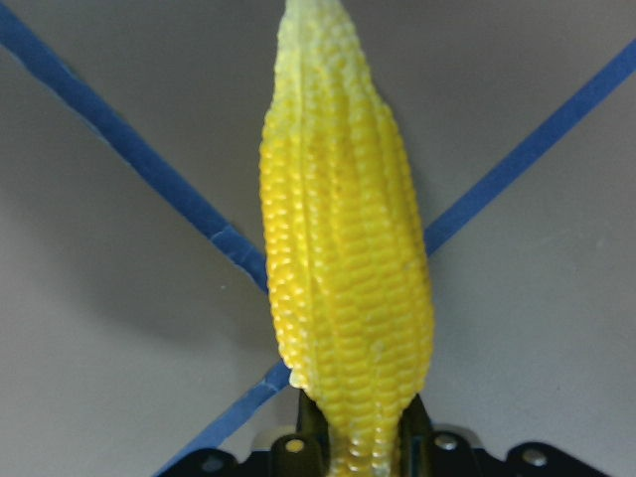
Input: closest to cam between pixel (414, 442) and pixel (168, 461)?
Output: pixel (414, 442)
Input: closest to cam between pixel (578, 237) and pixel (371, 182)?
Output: pixel (371, 182)
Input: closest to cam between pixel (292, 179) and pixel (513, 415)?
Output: pixel (292, 179)
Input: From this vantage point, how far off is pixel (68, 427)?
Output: approximately 18.1 cm
